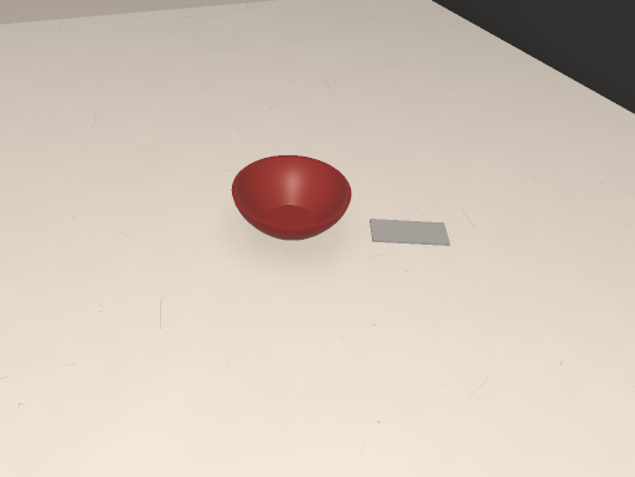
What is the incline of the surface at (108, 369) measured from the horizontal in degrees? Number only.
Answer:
0
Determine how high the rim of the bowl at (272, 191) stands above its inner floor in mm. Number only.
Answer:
41
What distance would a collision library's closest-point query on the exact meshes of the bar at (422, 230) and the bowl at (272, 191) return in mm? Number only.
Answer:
41
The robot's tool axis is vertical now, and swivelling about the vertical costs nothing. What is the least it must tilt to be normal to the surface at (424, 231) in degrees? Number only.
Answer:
0
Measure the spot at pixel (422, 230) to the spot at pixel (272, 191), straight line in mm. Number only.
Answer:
163
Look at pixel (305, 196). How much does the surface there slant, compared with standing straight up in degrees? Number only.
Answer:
45
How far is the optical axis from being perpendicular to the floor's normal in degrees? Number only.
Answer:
43
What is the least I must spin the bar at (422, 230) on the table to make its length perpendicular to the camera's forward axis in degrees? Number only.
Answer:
0
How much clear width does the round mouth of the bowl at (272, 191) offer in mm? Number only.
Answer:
108
